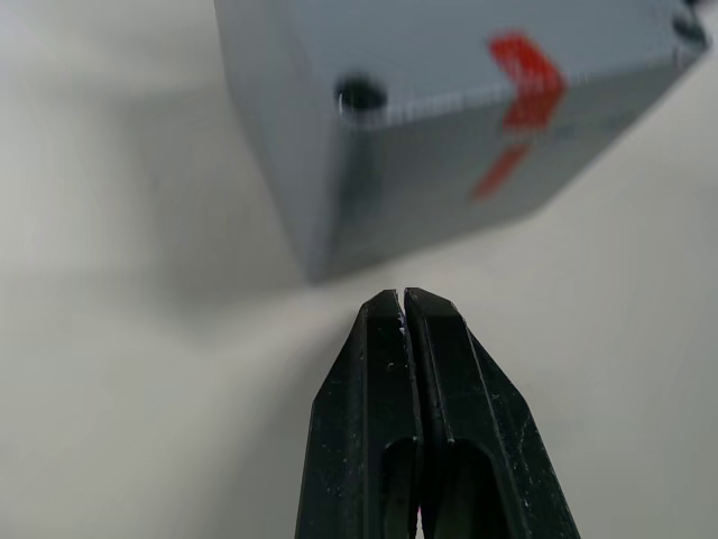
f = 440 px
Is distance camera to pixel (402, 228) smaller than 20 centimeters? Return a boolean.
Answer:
true
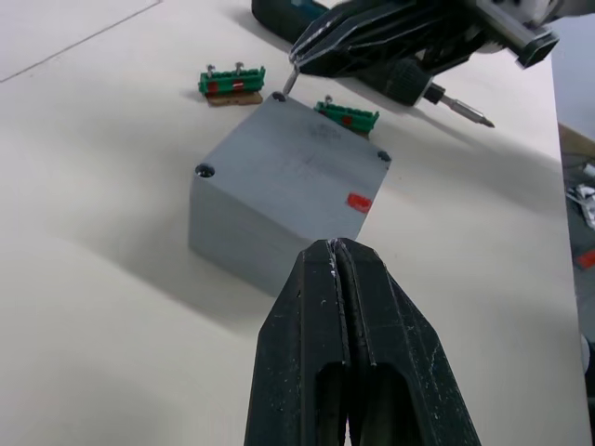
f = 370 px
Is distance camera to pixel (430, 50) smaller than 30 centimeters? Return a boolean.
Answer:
true
